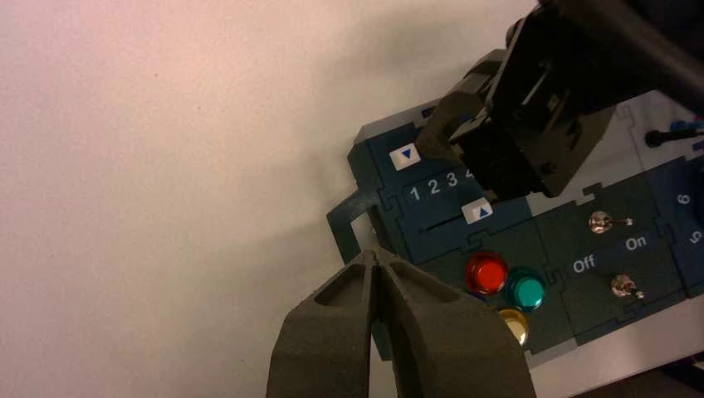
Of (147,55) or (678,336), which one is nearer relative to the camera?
(147,55)

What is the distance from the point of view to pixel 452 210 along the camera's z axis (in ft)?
0.880

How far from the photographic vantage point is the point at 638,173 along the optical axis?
281 millimetres

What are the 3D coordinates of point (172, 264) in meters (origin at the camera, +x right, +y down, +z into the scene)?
(-0.168, 0.059, 0.337)

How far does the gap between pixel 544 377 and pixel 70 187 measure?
498mm

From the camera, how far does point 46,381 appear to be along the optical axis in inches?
12.95

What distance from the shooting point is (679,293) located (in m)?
0.284

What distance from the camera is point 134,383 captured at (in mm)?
335

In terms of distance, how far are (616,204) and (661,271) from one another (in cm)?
6.6

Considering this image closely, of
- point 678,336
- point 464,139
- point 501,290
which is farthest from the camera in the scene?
point 678,336

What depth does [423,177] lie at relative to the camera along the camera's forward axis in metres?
0.266

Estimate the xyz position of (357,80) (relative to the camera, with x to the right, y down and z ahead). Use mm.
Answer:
(6, -118, 349)

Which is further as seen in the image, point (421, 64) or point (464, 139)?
point (421, 64)

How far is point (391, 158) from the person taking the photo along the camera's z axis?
0.264 meters

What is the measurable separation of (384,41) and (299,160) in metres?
0.144

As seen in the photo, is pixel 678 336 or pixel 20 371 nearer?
pixel 20 371

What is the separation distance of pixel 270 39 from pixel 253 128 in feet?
0.287

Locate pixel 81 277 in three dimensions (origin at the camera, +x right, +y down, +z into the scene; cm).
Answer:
(-25.0, 7.0, 33.0)

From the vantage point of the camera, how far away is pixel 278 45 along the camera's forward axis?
13.50 inches

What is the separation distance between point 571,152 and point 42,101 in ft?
1.380

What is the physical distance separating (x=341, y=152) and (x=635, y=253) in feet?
0.847

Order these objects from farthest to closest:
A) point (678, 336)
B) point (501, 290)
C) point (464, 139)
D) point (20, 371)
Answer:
point (678, 336)
point (20, 371)
point (501, 290)
point (464, 139)

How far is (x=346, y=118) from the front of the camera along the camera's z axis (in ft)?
1.143
